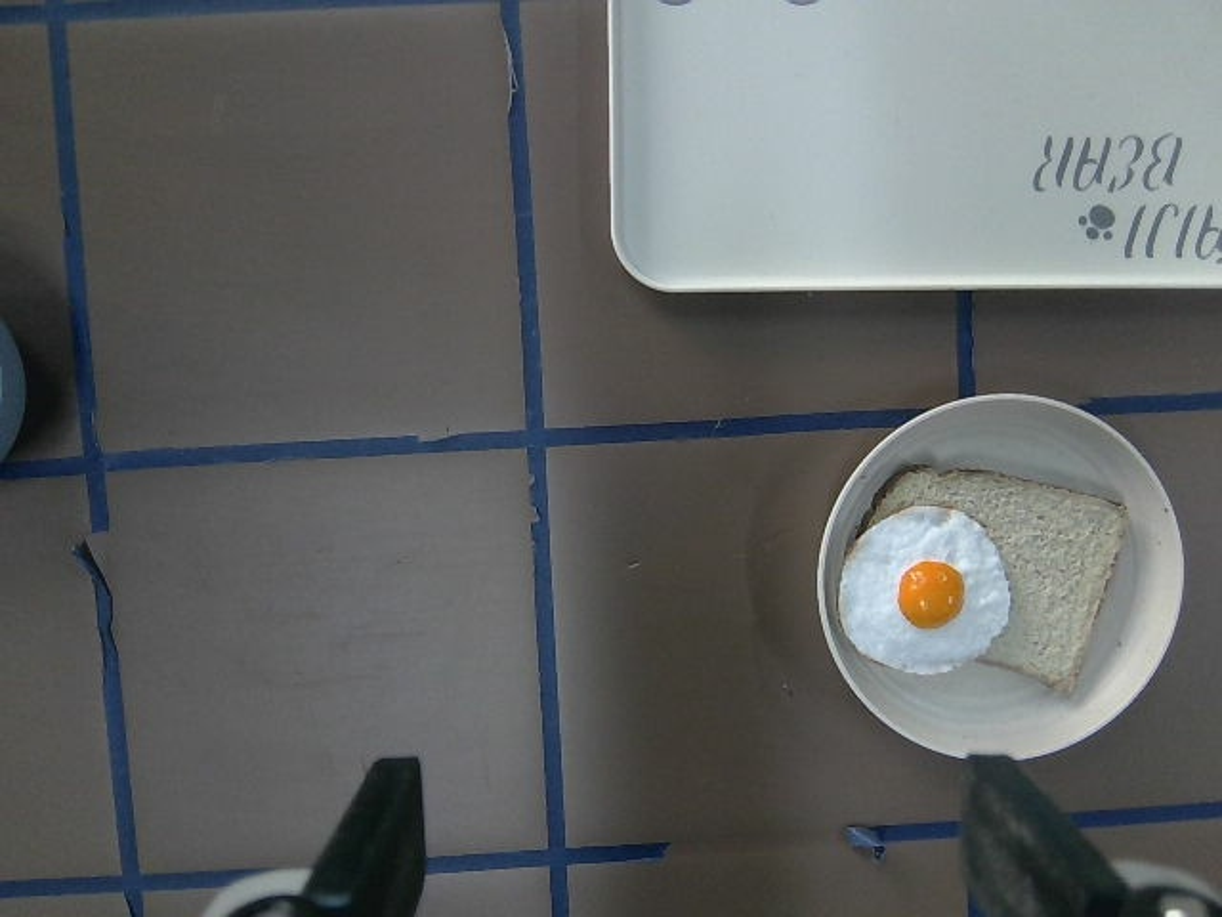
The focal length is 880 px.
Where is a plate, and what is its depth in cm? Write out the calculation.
Location: (982, 707)
Opposite edges: (818, 575), (1182, 575)
Span in the image = 1182 - 818 = 364 px
True span ≈ 19.9 cm
Distance from the camera = focal length · true span / span in the image = 880 · 19.9 / 364 = 48.1 cm
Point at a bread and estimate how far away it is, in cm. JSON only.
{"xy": [1058, 535], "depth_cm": 48.1}
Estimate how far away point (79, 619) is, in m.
0.490
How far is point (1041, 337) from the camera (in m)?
0.494
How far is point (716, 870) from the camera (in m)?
0.509
